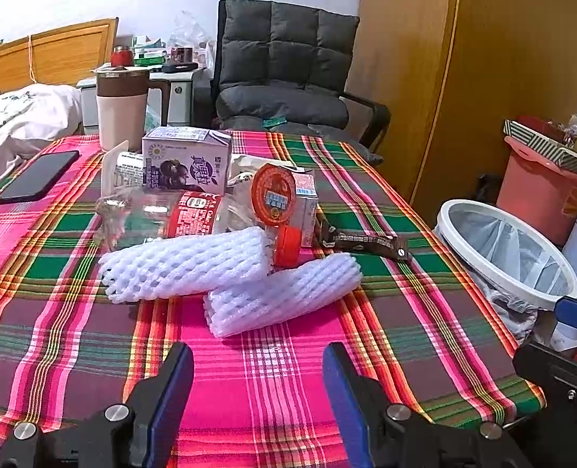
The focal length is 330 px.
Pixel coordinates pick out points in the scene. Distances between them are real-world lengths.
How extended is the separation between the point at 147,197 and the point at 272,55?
84.8 centimetres

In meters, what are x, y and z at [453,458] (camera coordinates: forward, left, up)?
(0.060, -0.044, -0.055)

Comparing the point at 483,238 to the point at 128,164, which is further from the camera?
the point at 483,238

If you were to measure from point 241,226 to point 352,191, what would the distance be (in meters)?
0.244

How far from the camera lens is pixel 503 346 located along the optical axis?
0.220 meters

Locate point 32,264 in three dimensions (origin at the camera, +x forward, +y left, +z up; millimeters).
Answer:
(219, 222, -21)

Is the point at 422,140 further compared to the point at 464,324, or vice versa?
the point at 422,140

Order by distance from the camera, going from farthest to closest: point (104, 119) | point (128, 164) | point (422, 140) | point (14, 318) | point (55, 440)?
point (422, 140), point (104, 119), point (128, 164), point (14, 318), point (55, 440)

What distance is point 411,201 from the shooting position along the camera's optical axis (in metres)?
0.814

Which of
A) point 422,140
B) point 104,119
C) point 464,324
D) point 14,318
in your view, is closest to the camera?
point 14,318

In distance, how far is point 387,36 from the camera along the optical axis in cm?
90.4

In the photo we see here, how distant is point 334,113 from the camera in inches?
38.48

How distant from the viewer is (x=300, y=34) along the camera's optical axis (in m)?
0.863

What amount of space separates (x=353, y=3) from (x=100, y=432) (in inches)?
62.98

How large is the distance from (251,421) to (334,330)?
3.53 inches

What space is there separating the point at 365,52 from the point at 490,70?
0.617 m

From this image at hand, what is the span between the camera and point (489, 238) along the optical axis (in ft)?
1.577

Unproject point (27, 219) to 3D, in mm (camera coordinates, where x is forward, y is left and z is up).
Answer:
(273, 284, 24)

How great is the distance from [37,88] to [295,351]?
1261 mm

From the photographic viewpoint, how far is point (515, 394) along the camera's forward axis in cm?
17.6

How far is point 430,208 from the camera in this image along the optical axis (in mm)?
822

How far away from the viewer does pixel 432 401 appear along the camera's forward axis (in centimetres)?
17.1

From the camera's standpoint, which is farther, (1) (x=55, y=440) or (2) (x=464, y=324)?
(2) (x=464, y=324)
